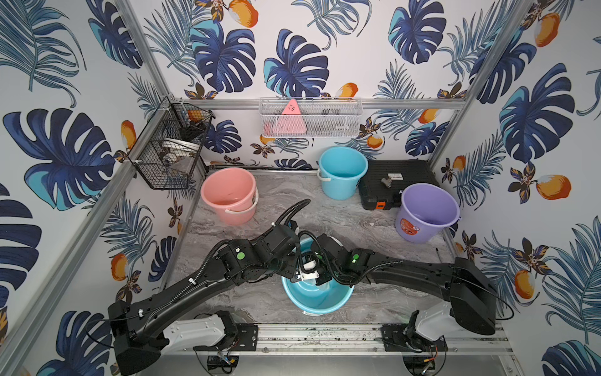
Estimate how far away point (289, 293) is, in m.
0.661
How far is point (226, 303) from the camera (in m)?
0.836
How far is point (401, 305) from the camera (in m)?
0.831
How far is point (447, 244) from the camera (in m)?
1.001
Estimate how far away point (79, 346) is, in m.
0.573
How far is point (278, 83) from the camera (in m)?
0.899
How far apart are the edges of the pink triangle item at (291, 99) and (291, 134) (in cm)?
13.3
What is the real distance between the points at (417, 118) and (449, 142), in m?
0.205
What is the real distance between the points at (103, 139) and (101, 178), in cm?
10.8
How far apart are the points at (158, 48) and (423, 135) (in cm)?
112.3
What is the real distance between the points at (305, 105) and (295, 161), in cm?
35.3
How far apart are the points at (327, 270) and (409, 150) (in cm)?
81.7
